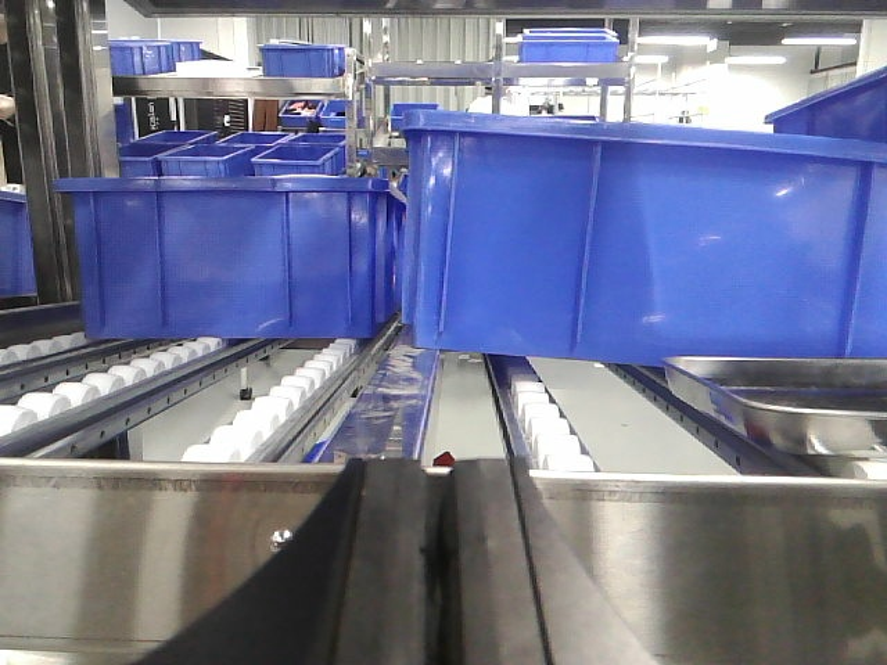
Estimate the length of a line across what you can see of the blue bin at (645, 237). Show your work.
Physical span ≈ 17.2 cm
Edge pixels: (638, 363), (652, 126)
Span in pixels = √((652 - 638)² + (363 - 126)²) = 237 px
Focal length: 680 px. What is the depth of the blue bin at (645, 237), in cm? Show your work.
Depth = focal length × physical span / span in pixels = 680 × 17.2 / 237 = 49.4 cm
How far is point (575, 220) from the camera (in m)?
0.496
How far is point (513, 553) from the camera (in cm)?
8.1
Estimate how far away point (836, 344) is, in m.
0.517
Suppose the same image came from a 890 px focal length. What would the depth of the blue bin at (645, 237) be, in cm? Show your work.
Depth = focal length × physical span / span in pixels = 890 × 17.2 / 237 = 64.6 cm
